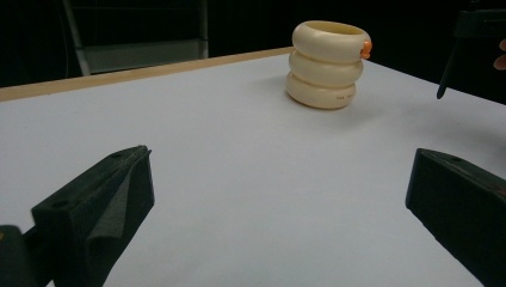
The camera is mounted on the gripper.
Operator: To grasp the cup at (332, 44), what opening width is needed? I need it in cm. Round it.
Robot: Approximately 10 centimeters.
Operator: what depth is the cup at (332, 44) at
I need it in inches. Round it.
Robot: Approximately 12 inches.
